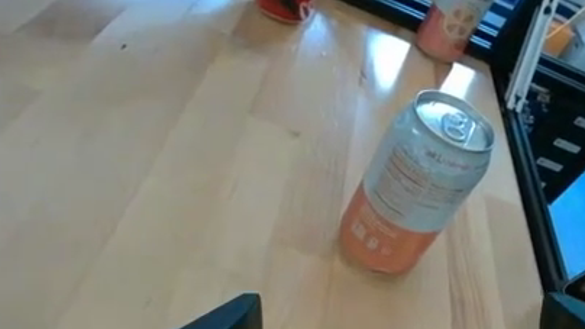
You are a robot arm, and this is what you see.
Is the gripper pointing at the pink can at x=414, y=183 tightly enough, meaning within 0.01 meters? no
What's the distance from my viewpoint to the pink can at x=414, y=183? about 0.274 meters
